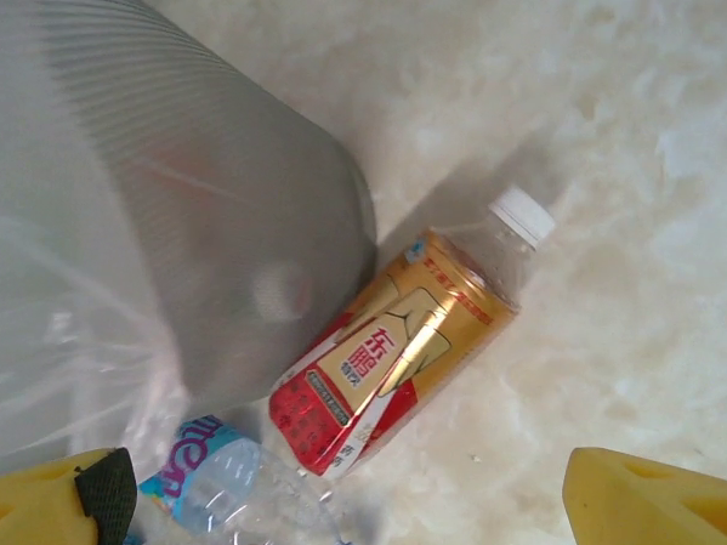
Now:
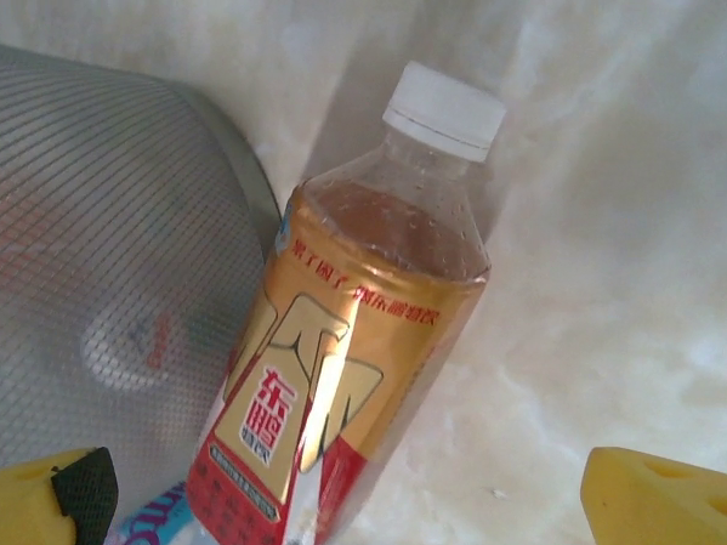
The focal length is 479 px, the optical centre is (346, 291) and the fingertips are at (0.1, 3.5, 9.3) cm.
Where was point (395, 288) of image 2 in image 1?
[478, 298]
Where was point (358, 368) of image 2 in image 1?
[439, 338]
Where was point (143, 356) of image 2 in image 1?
[290, 300]
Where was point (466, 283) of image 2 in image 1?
[512, 309]
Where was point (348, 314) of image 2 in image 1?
[447, 305]
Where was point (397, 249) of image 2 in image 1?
[485, 277]
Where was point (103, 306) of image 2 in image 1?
[275, 260]
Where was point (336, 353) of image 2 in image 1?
[431, 326]
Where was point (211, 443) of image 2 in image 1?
[311, 370]
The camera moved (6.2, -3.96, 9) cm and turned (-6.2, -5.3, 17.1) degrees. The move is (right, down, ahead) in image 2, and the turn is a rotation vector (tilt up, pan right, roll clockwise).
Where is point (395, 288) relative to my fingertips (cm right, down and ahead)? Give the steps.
Match in image 1: (478, 298)
Lens distortion: small
Corrected for the turn = (478, 298) rotated by (6.2, 5.3, -17.1) degrees = (516, 199)
Disparity in x = 516 − 395 = 121 px
Pixels from centre = 516 − 346 = 170 px
Depth = (focal length × move right − pixels from centre × move ahead) ÷ disparity = (479 × 6.2 − 170 × 9) ÷ 121 = (2969.8 − 1530) ÷ 121 = 1439.8 ÷ 121 = 11.9 cm
Right of the camera = (x − centre x) × depth ÷ focal length = (395 − 346) × 11.9 ÷ 479 = 1.2 cm
Down from the camera = (y − centre y) × depth ÷ focal length = (288 − 291) × 11.9 ÷ 479 = -0.1 cm
Offset = (right, down, depth) − fingertips = (1.2, -0.1, 11.9) − (0.1, 3.5, 9.3) = (1.1, -3.6, 2.6) cm
Between the fingers? no
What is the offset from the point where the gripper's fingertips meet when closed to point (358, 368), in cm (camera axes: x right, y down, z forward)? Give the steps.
Match in image 1: (439, 338)
Lens distortion: small
Corrected for the turn = (439, 338) rotated by (6.2, 5.3, -17.1) degrees = (487, 251)
Disparity in x = 487 − 358 = 129 px
Pixels from centre = 487 − 346 = 141 px
Depth = (focal length × move right − pixels from centre × move ahead) ÷ disparity = (479 × 6.2 − 141 × 9) ÷ 129 = (2969.8 − 1269) ÷ 129 = 1700.8 ÷ 129 = 13.2 cm
Right of the camera = (x − centre x) × depth ÷ focal length = (358 − 346) × 13.2 ÷ 479 = 0.3 cm
Down from the camera = (y − centre y) × depth ÷ focal length = (368 − 291) × 13.2 ÷ 479 = 2.1 cm
Offset = (right, down, depth) − fingertips = (0.3, 2.1, 13.2) − (0.1, 3.5, 9.3) = (0.2, -1.4, 3.9) cm
Between the fingers? no
